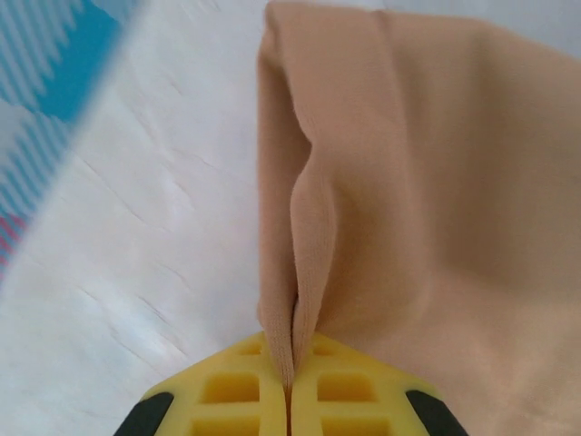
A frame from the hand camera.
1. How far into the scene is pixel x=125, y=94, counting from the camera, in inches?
8.2
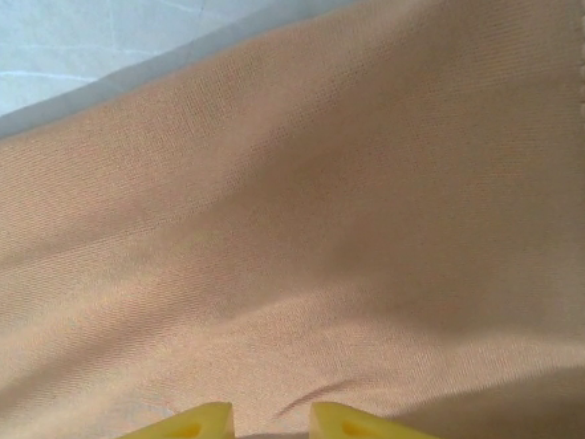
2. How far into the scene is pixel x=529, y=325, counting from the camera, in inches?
4.0
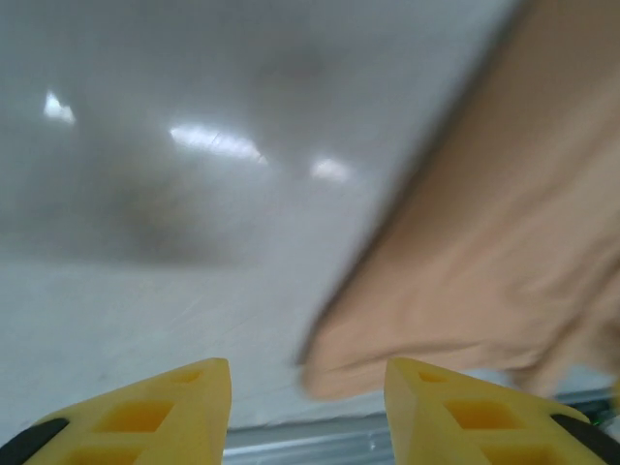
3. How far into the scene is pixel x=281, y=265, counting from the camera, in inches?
4.5
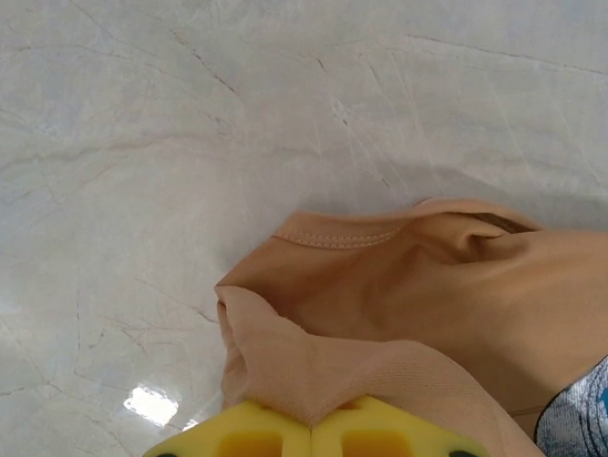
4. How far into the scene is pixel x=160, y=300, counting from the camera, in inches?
7.7
